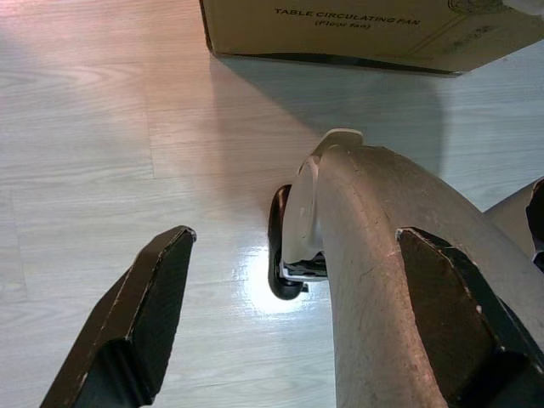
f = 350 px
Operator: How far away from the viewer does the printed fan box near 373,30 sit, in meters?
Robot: Roughly 0.423 m from the viewpoint.
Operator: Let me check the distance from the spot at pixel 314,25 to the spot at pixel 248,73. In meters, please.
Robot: I get 0.165 m.
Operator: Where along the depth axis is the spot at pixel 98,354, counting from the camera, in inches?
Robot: Depth: 2.6 in.
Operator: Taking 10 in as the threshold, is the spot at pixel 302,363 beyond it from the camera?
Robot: yes
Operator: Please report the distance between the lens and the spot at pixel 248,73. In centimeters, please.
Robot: 55.6 cm, roughly.
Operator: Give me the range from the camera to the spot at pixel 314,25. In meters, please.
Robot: Approximately 0.417 m.
